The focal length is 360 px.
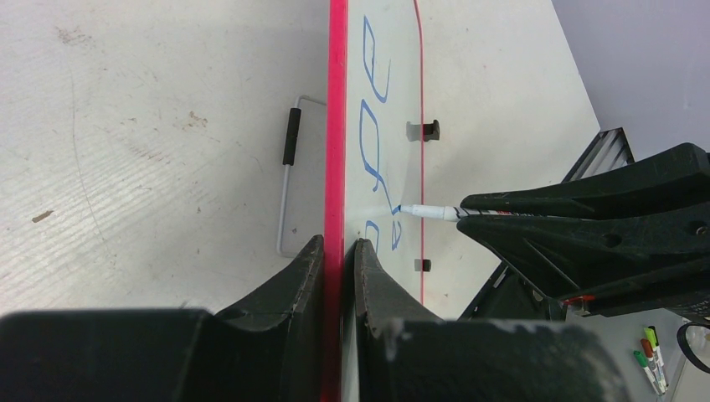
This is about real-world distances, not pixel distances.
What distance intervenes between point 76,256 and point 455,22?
1.549 feet

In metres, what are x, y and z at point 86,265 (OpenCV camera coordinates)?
(-0.189, 0.043, 0.255)

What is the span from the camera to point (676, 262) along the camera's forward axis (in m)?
0.172

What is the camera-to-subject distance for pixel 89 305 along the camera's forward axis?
255 mm

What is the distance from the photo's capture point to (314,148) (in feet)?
1.154

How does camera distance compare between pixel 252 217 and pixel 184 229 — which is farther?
pixel 252 217

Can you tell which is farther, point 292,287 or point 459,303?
point 459,303

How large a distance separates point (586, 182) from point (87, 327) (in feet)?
0.795

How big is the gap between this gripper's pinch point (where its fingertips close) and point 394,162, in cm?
9.9

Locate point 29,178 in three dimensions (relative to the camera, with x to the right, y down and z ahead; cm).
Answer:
(-21.7, -1.8, 24.0)

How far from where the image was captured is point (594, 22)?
0.590 meters

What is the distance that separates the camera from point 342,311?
120mm

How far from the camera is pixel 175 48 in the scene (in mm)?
289

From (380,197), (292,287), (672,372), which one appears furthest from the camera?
(672,372)

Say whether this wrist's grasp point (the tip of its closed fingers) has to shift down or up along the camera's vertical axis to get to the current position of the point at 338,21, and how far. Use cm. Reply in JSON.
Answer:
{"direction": "up", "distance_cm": 8.4}

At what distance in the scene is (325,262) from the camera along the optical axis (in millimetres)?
122

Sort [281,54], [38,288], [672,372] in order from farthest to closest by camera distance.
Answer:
[672,372]
[281,54]
[38,288]

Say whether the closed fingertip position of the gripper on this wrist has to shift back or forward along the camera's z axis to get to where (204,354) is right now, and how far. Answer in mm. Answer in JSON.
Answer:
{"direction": "back", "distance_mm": 110}

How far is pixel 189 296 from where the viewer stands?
289 millimetres

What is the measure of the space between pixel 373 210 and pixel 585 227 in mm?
120

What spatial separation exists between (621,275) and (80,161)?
0.353 metres

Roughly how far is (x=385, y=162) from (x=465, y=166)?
28.9cm

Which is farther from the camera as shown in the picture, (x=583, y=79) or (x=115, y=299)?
(x=583, y=79)

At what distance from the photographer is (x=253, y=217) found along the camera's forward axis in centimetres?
31.8

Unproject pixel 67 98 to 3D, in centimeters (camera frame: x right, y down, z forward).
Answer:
(-20.1, -7.6, 25.2)

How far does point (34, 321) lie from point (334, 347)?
0.092m

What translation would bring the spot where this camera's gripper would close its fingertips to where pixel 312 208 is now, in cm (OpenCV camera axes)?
(-3.3, -1.4, 19.8)
